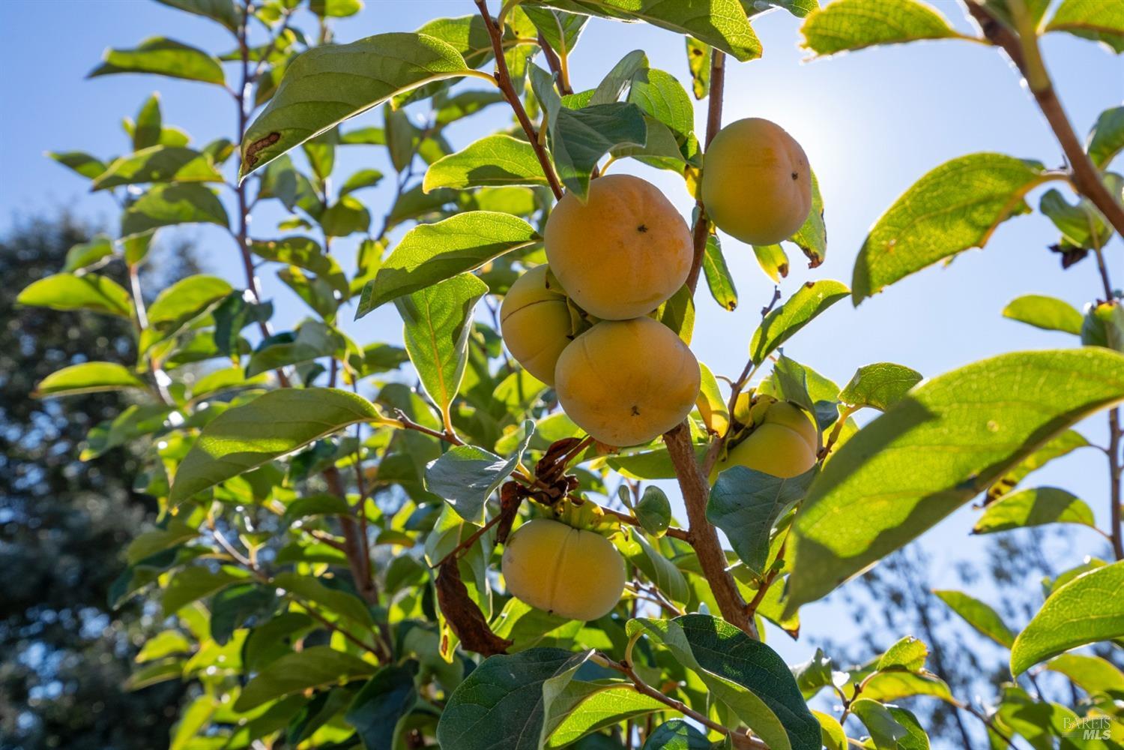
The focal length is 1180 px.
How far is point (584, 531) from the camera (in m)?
0.691
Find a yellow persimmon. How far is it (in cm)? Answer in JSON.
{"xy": [618, 247], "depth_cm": 57.0}
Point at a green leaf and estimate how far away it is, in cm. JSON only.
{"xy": [343, 89], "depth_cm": 59.7}
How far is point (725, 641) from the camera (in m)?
0.577
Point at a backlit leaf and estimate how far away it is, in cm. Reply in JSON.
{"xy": [943, 217], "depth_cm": 47.2}
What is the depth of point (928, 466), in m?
0.405
